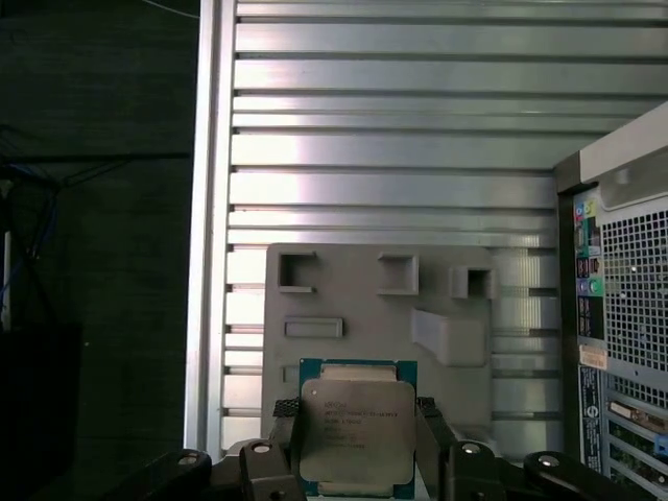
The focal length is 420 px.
the camera and the grey tray at (364, 303) more than 700 millimetres apart?
no

Quick check: how far is the surface at (104, 462) from the surface at (442, 47)?
1381 millimetres

Quick one: depth of the cpu at (356, 431)?
152 millimetres

